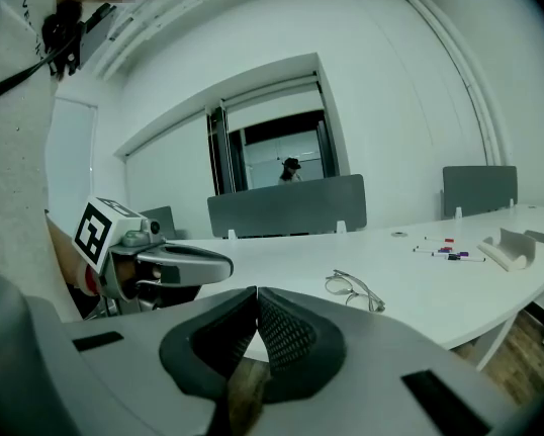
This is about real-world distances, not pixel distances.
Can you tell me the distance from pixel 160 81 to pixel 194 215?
1.352m

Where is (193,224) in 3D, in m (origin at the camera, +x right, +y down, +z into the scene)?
(-0.648, 0.055, 1.171)

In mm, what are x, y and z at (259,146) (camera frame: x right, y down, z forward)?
(-109, -668, 1331)

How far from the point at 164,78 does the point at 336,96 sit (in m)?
1.485

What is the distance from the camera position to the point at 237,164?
1175 millimetres

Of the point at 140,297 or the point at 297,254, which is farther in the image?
the point at 297,254

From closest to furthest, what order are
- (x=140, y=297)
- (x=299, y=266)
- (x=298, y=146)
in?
(x=140, y=297) → (x=299, y=266) → (x=298, y=146)

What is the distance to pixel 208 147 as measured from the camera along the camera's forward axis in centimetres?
104.9

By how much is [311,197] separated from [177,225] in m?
1.159

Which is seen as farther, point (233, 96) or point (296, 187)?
point (233, 96)

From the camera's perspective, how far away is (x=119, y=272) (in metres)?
0.109

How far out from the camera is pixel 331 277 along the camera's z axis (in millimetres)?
356

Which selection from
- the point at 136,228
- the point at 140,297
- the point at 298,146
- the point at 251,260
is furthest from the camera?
the point at 298,146

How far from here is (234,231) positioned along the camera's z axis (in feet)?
2.748

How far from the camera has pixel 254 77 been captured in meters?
0.802

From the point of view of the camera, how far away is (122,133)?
1.096m

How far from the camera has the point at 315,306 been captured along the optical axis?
0.081m

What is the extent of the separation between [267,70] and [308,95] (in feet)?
1.083

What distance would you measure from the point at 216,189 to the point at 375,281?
1.102 metres

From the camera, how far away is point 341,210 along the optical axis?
2.217 feet

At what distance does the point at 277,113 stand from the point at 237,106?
33.6cm

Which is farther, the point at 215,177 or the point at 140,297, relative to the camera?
the point at 215,177

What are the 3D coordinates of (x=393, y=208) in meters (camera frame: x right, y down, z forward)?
(0.635, -0.040, 0.695)
